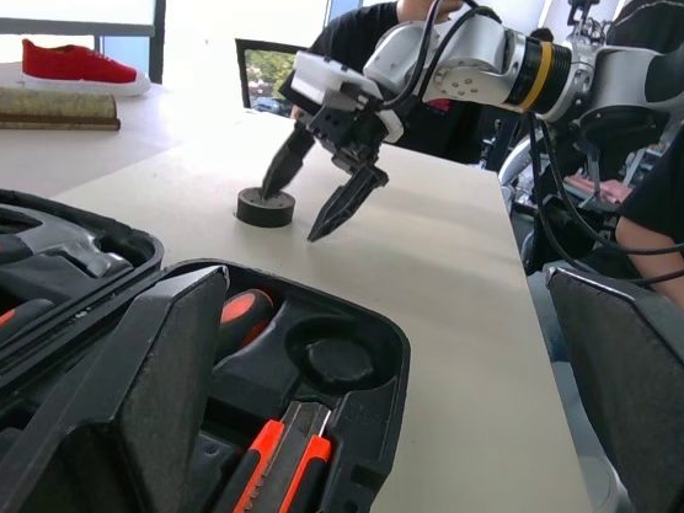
The spot at pixel (28, 400) lies at roughly 177 mm from the camera.
Of the spot at pixel (651, 76) and the spot at pixel (618, 234), the one farther from the camera is the spot at pixel (618, 234).
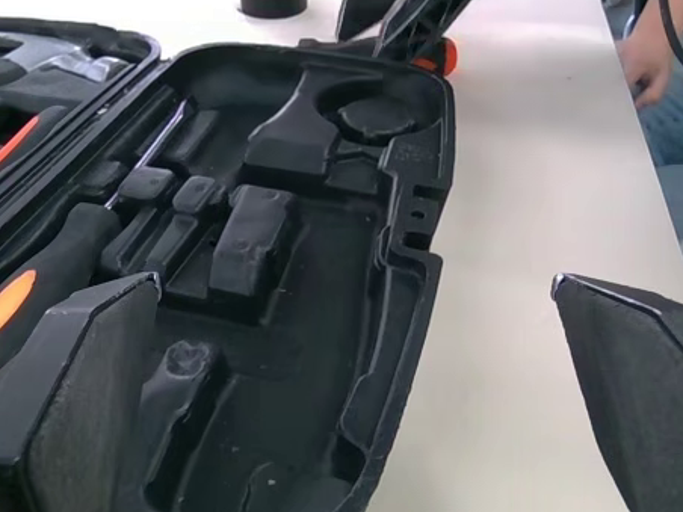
The spot at pixel (611, 298) lies at roughly 87 mm from the camera.
Of the spot at pixel (404, 139) and the spot at pixel (627, 307), the one farther from the camera is the spot at pixel (404, 139).
